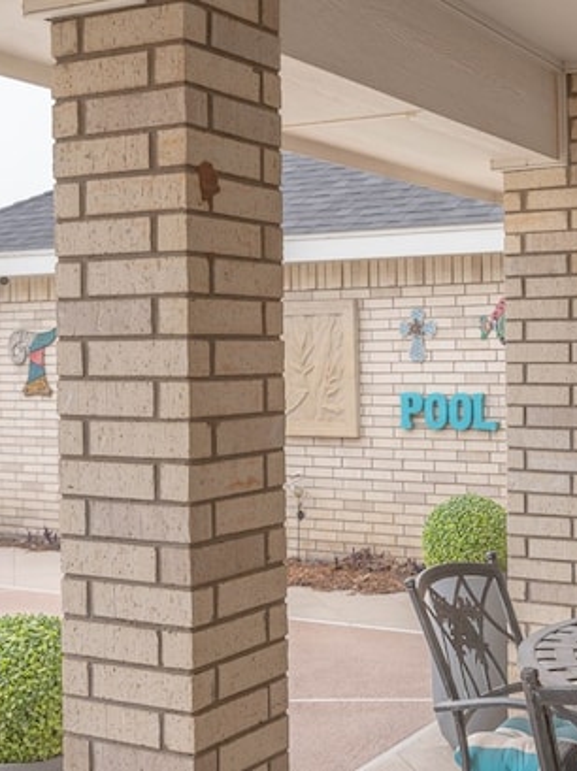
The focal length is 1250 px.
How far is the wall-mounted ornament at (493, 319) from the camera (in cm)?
875.8
